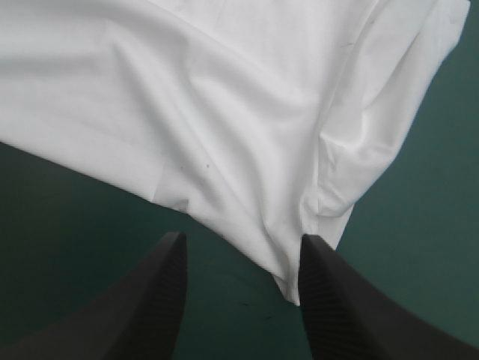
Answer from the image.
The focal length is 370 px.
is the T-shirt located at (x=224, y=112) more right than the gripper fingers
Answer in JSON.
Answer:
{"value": false}
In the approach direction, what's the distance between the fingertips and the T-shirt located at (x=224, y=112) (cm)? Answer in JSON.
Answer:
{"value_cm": 18.4}
